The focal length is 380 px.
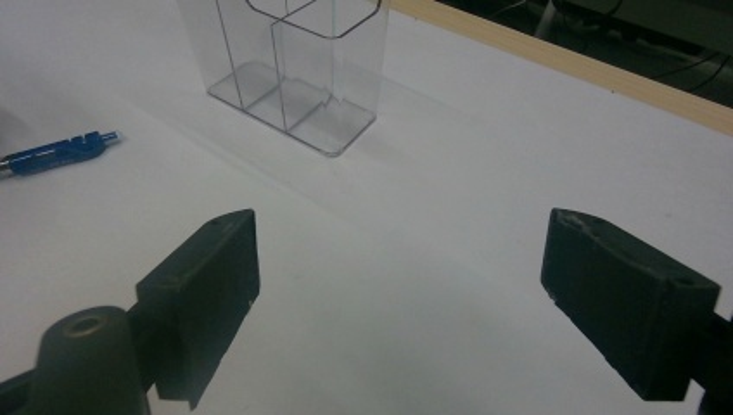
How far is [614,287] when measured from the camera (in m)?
0.074

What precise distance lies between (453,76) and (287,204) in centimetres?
19.6

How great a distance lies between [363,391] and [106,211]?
17.9 centimetres

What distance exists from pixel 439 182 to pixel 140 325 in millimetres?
210

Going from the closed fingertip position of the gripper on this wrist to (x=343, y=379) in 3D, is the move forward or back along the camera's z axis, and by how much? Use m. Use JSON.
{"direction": "forward", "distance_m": 0.059}

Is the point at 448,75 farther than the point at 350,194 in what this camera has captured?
Yes

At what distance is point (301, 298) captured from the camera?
0.194 metres

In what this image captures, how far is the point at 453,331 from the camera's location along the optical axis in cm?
18.8

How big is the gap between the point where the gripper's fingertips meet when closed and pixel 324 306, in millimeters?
95

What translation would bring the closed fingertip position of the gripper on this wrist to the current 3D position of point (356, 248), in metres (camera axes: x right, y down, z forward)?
(-0.014, 0.015, 0.103)

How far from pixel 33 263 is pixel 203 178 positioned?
96 mm

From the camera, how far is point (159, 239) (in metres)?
0.210

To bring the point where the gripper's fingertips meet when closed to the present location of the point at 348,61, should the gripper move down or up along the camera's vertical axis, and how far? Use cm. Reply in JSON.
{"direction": "up", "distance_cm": 9.1}

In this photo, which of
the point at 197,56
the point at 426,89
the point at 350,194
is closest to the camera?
the point at 350,194

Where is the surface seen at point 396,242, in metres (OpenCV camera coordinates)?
(0.019, 0.020, 0.219)

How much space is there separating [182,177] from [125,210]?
3.8cm

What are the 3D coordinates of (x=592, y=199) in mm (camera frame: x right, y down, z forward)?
(152, -6, 250)

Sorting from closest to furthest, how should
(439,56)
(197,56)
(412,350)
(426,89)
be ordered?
(412,350), (197,56), (426,89), (439,56)

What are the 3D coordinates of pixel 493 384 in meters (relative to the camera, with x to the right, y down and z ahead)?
(0.060, 0.082, 0.174)

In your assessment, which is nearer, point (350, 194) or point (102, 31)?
point (350, 194)

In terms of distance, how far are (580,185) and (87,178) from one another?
1.063 feet

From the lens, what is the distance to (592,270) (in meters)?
0.079

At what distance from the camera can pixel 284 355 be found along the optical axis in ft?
0.578

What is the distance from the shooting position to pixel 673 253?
226 millimetres

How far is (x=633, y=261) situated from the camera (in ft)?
0.230

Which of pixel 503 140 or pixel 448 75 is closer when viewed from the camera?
pixel 503 140

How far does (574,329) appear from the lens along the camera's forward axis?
19.3 centimetres
